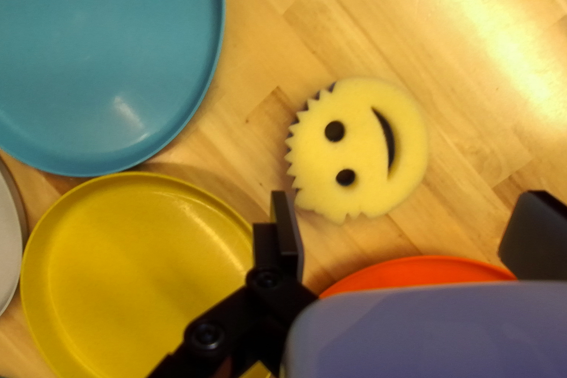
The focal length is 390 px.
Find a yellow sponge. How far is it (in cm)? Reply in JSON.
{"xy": [356, 156], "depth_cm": 27.8}
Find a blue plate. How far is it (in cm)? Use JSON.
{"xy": [76, 74], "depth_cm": 33.1}
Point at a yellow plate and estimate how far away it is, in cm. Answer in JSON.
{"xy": [139, 254], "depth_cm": 36.4}
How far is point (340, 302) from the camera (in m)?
0.076
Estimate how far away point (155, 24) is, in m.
0.310
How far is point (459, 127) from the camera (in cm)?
29.6
